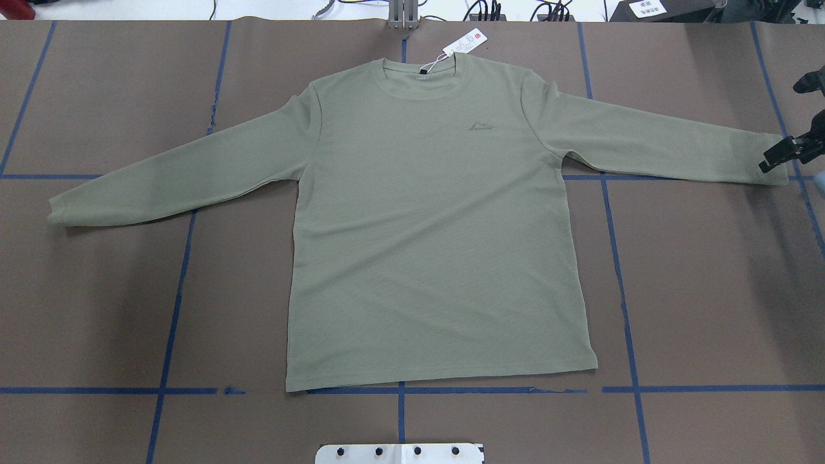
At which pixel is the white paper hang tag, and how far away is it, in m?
(472, 40), 1.024 m
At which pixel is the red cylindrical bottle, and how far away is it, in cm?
(11, 9), 111.9 cm
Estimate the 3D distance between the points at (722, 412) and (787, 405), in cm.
11.6
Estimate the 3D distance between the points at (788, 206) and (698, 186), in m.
0.179
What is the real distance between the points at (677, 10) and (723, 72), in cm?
23.2
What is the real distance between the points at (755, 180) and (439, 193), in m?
0.630
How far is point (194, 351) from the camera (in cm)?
77.8
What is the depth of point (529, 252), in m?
0.847
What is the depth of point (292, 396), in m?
0.756
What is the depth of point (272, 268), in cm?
82.9
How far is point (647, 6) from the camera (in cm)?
111.1
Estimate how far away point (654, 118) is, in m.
0.950
